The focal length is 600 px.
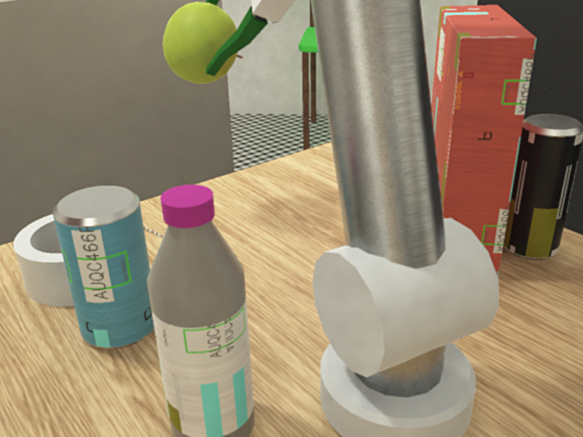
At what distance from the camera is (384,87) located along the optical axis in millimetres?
333

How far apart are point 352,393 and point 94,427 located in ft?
0.60

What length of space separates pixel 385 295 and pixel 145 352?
0.772 ft

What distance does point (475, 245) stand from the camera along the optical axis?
37.8 centimetres

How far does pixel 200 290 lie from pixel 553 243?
15.48 inches

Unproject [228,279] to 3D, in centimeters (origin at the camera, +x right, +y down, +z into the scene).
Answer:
(-3.7, 3.5, 35.0)

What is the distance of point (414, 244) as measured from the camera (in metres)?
0.35

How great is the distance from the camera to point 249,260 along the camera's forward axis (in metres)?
0.61

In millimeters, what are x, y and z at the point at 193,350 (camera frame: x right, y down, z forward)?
(-58, 79, 356)

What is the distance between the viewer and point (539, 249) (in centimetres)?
59.2

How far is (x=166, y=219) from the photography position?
1.107ft

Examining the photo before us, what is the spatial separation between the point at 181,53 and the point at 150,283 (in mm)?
280

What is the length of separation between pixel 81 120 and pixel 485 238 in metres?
0.71

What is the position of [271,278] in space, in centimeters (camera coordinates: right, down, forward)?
(-1.9, 5.8, 58.3)

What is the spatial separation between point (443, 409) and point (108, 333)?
263 millimetres

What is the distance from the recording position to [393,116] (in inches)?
13.26

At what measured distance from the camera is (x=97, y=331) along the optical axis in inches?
18.97

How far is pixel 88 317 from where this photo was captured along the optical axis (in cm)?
47.7
